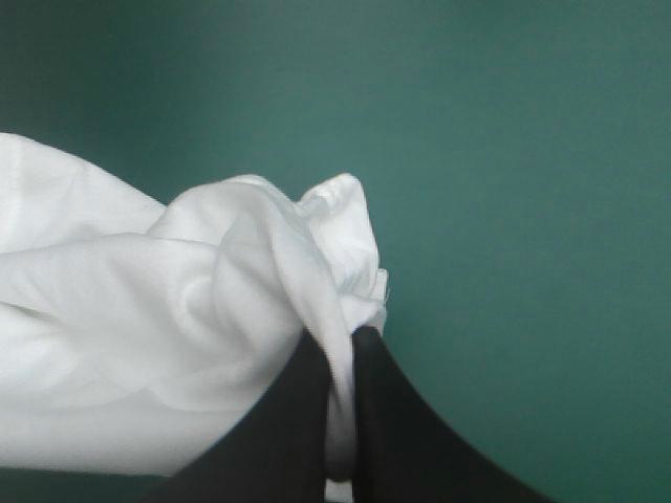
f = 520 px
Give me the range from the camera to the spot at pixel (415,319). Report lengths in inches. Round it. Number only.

10

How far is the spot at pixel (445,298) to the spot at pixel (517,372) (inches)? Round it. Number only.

2

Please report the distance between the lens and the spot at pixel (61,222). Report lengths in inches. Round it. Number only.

9

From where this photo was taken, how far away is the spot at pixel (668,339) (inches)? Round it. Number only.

10

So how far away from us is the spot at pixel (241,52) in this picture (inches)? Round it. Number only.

10

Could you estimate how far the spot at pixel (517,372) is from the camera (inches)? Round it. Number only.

10

